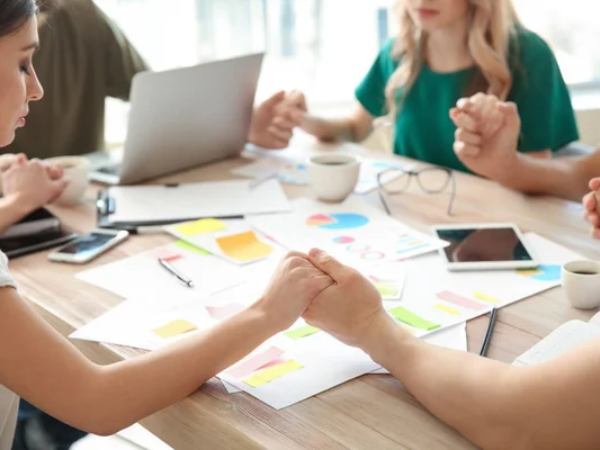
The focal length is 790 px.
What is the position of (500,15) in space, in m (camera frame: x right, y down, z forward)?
(0.45, -0.47, 1.78)

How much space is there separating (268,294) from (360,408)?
21 cm

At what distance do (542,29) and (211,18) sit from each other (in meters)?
1.36

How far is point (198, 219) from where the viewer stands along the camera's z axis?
1425 mm

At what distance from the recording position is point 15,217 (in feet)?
4.50

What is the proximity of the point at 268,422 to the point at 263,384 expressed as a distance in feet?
0.24

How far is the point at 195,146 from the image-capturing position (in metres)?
1.68

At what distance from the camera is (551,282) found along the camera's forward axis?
1.16 metres

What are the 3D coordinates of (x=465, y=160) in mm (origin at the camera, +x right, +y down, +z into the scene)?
(333, -130, 1589)

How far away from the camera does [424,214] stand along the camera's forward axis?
145cm

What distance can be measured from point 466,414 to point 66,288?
64 cm

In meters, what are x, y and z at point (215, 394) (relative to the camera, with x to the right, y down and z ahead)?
(-0.10, 0.20, 0.91)

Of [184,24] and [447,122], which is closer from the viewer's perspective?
[447,122]

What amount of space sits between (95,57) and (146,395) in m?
1.30

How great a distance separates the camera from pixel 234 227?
1.39m

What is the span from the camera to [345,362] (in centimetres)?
97

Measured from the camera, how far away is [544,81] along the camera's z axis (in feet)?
5.90

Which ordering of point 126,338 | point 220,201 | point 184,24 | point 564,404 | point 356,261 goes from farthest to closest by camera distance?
point 184,24
point 220,201
point 356,261
point 126,338
point 564,404

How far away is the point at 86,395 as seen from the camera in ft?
2.82

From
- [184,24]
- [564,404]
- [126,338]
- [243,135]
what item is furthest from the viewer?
[184,24]

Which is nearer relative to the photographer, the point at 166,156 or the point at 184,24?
the point at 166,156

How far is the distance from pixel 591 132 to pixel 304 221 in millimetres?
1884

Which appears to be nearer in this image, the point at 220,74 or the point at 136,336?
the point at 136,336
